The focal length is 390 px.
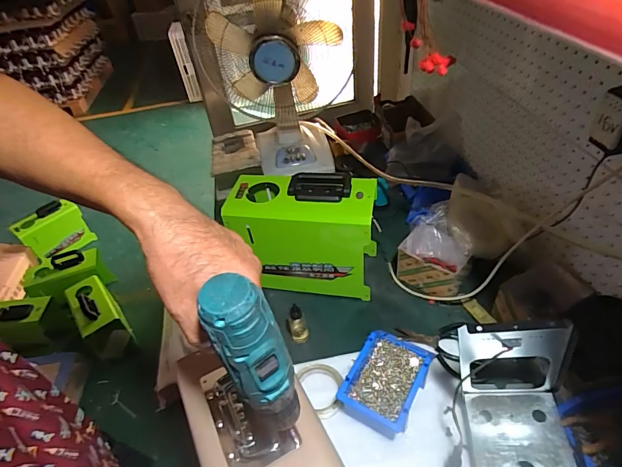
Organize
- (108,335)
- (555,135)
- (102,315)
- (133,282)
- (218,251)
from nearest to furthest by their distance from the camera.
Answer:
(218,251) → (555,135) → (102,315) → (108,335) → (133,282)

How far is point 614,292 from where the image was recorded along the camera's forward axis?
2.238ft

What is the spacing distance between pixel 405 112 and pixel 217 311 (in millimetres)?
1203

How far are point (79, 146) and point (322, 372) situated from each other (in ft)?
1.939

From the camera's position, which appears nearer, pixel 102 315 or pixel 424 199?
pixel 424 199

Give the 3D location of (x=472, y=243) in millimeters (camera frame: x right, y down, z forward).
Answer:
(348, 21, 834)

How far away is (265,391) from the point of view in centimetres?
30.7

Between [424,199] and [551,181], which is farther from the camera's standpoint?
[424,199]

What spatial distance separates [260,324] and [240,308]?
0.024 metres

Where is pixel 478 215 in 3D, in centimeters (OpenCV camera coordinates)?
(37.8, -4.1, 87.3)

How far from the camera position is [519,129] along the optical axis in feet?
2.828

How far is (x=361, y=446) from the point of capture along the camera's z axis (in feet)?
2.151

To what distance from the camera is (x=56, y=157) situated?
303 millimetres

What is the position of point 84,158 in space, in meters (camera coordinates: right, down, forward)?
(-0.179, -0.059, 0.305)

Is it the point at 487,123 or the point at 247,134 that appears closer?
the point at 487,123

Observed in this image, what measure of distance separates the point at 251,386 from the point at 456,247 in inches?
25.17

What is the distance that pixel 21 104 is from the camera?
1.017ft

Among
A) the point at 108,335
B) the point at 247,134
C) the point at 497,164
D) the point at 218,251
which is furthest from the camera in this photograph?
the point at 108,335

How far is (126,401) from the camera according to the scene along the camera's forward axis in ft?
4.938

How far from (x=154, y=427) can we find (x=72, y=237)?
1172mm

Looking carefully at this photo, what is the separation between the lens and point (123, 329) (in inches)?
66.23

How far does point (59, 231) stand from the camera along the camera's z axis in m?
1.981

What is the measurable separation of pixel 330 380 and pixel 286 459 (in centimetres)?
33.6
